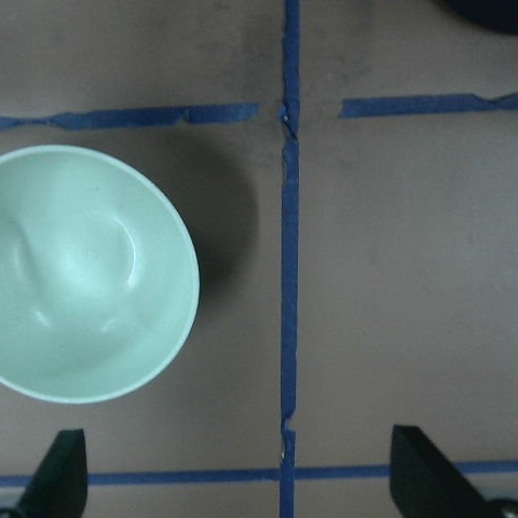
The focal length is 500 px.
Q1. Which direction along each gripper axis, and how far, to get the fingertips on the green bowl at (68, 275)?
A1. left by 3.6 in; up by 1.4 in; forward by 5.7 in

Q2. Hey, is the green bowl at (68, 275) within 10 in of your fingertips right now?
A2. yes

